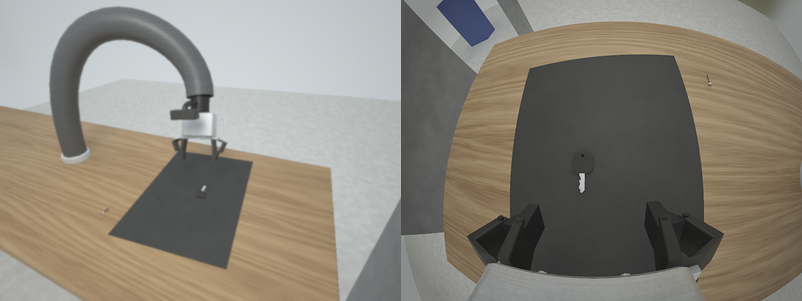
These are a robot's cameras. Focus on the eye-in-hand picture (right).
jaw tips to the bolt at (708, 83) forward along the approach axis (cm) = 12
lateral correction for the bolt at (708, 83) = right
